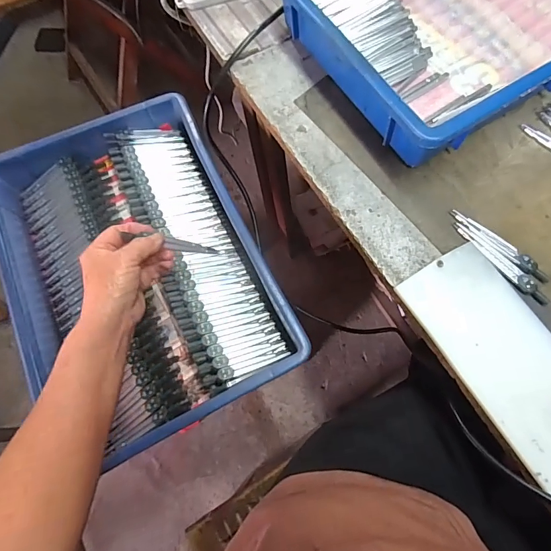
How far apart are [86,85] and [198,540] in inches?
49.32

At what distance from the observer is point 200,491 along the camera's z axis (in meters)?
0.901

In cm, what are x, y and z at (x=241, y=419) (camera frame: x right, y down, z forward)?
(-6.6, 32.5, 93.7)

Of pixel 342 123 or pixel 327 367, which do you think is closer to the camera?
pixel 342 123

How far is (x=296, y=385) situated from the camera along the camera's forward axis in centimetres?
94.8

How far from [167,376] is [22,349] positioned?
0.516 ft

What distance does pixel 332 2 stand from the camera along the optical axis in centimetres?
39.0

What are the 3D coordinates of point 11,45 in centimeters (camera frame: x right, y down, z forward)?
(-79.1, -71.0, 125.0)

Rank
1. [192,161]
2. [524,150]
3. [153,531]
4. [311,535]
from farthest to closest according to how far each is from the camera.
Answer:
1. [153,531]
2. [192,161]
3. [524,150]
4. [311,535]

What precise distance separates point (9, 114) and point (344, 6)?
1228 mm

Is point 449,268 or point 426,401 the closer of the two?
point 449,268

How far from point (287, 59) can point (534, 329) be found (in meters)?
0.399

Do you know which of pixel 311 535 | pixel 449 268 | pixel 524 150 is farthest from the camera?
pixel 524 150

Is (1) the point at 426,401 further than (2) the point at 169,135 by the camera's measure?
No

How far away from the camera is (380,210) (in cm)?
38.7

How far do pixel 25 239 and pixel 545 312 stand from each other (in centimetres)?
62.7

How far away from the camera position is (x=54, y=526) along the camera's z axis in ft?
0.977

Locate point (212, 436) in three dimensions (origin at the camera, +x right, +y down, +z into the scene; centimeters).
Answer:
(-13.0, 35.7, 92.9)

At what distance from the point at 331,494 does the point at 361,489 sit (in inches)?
1.07

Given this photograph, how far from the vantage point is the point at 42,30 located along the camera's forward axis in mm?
1268

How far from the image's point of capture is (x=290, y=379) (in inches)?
37.49

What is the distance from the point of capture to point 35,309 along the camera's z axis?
20.10 inches

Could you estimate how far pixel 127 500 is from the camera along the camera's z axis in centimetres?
91.7
